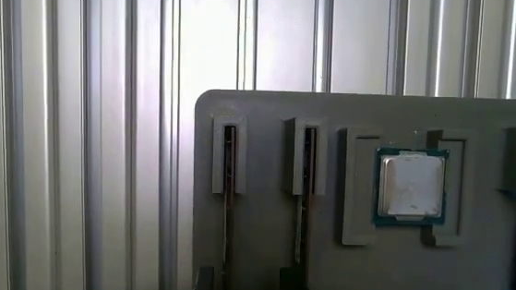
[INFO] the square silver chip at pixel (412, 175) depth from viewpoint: 17.3 cm
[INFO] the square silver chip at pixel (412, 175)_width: 3.2 cm
